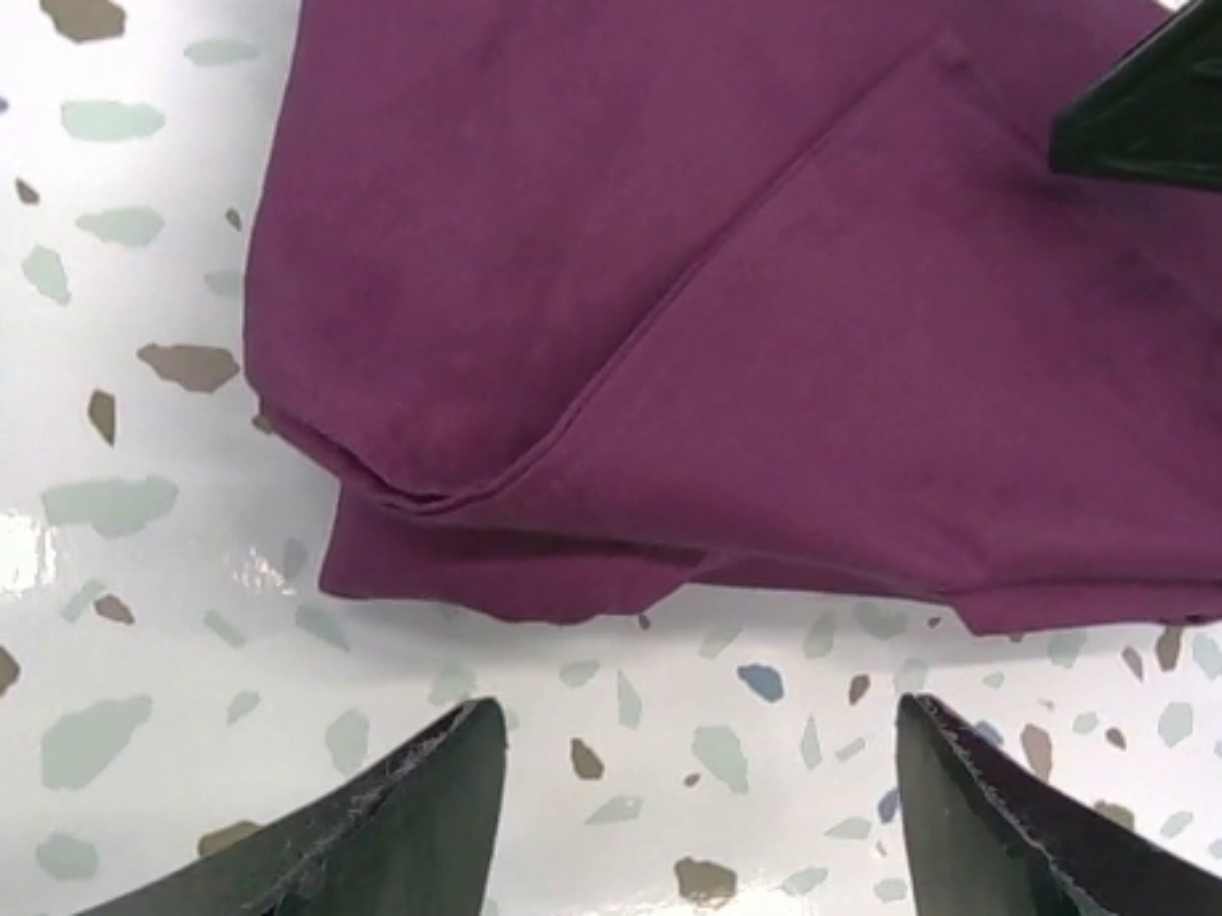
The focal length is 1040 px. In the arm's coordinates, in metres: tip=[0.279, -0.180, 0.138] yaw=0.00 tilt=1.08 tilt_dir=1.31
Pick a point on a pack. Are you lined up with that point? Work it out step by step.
Pack: at (770, 291)
Spot straight below the gripper: (498, 714)
Gap right in the image ≈ 0.044 m
Gap up in the image ≈ 0.097 m
Image right, in the arm's axes = (cos(yaw), sin(yaw)) = (cos(0.00), sin(0.00)) = (1.000, 0.000)
Image up, in the arm's axes = (-sin(yaw), cos(yaw)) = (0.000, 1.000)
Move = gap right · image right + gap up · image up = 0.044 · (1.000, 0.000) + 0.097 · (0.000, 1.000) = (0.044, 0.097) m
New position = tip + move = (0.279, -0.180) + (0.044, 0.097) = (0.323, -0.083) m
Length of the move = √(0.044² + 0.097²) = 0.107 m
Lined up (within 0.02 m)? 0.107 ≥ 0.02, so no
